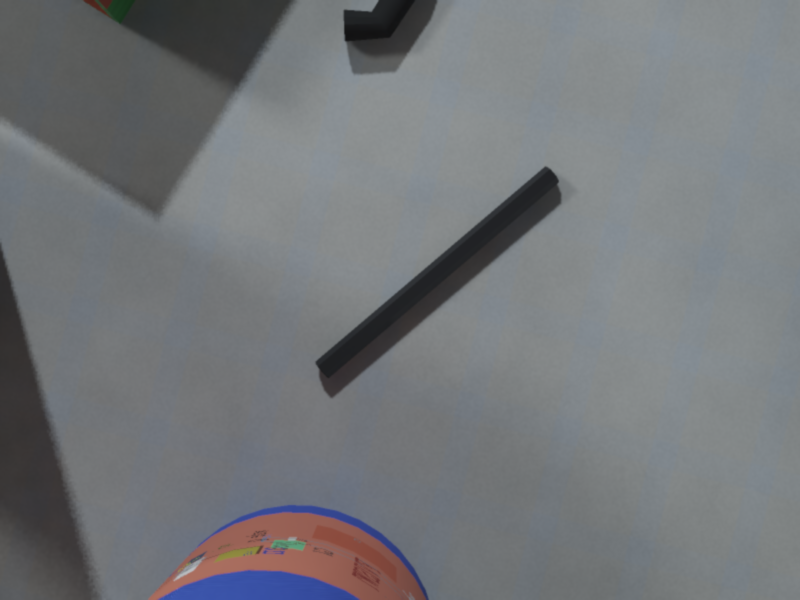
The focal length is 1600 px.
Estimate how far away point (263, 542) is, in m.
0.29
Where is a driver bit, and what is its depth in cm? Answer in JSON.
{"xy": [437, 271], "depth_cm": 34.9}
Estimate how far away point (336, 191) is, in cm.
35.3
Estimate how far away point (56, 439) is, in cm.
35.2
